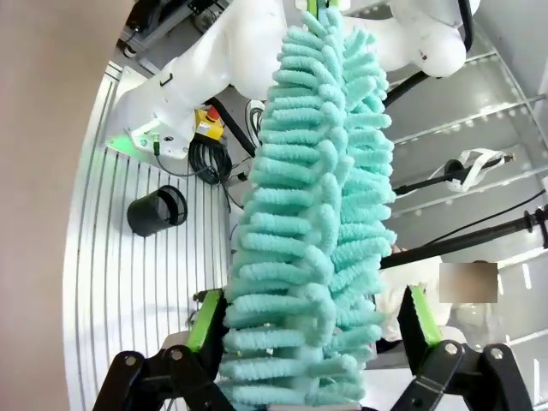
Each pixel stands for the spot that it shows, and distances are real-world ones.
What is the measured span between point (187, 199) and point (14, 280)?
0.391 metres

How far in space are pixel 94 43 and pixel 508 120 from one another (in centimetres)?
321.0

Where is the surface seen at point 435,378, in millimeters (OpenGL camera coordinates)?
(47, -48, -78)

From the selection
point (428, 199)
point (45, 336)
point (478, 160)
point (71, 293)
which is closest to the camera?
point (45, 336)

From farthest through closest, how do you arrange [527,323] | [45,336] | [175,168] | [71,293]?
[527,323] > [175,168] > [71,293] > [45,336]

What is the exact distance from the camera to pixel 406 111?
268.0cm

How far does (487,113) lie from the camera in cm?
237.4

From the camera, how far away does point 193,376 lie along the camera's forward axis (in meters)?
0.086

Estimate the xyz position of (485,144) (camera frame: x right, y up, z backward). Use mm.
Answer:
(1921, 720, -2387)

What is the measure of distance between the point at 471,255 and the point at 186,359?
8.984 ft

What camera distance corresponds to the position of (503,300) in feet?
6.695

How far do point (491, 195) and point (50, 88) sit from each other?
3.068 m

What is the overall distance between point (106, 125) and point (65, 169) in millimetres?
147

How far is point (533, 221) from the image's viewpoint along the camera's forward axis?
0.294 m

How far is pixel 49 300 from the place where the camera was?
0.967 ft

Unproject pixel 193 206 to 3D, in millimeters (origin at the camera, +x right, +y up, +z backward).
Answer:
(-182, 30, -625)

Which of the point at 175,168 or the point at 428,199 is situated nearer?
the point at 175,168

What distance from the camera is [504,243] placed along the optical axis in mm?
2173

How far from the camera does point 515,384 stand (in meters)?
0.065

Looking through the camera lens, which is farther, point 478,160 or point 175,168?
point 478,160

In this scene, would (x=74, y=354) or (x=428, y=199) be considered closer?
(x=74, y=354)

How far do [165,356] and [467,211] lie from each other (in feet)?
9.608

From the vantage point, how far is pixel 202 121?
0.589 metres
